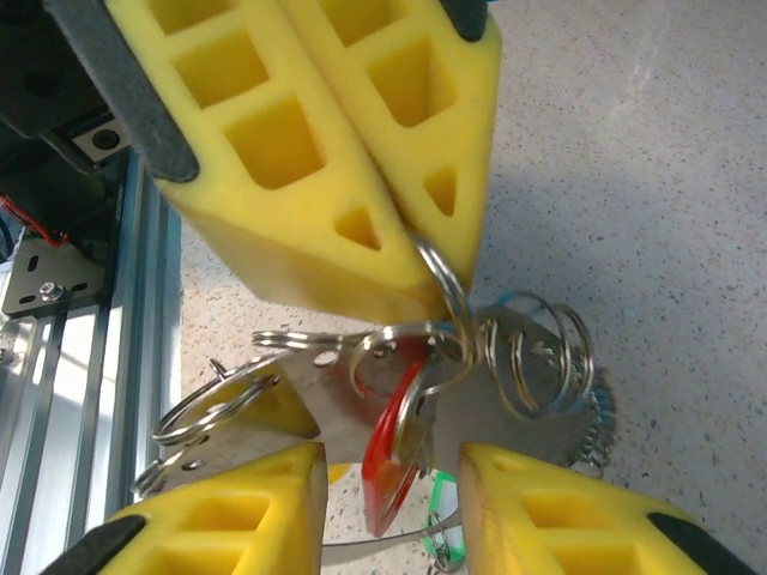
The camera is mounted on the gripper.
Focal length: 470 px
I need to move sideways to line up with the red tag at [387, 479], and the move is 0.1 centimeters to the left.
